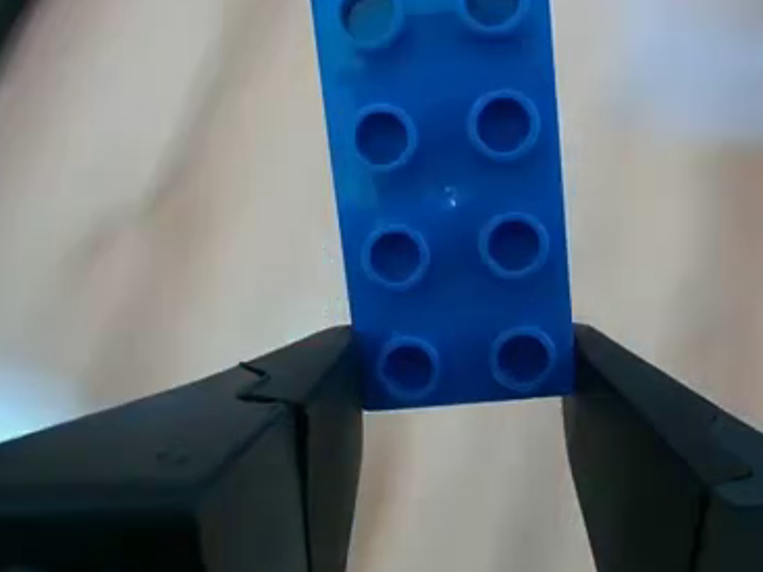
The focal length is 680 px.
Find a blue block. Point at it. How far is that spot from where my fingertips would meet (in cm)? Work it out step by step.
Where the fingertips would meet: pixel (458, 363), depth ~ 11.0 cm
Blue block: pixel (433, 17), depth ~ 9.4 cm
Forward = object depth - fingertip depth = 9.4 - 11.0 = -1.6 cm
Right of the fingertips ~ -0.5 cm
Down from the fingertips ~ -5.1 cm
Distance = sqrt(forward**2 + right**2 + down**2) = sqrt((-1.6)**2 + (-0.5)**2 + (-5.1)**2) = 5.4 cm
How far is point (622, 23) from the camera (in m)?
0.311
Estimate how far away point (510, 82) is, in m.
0.095
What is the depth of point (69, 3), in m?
0.324
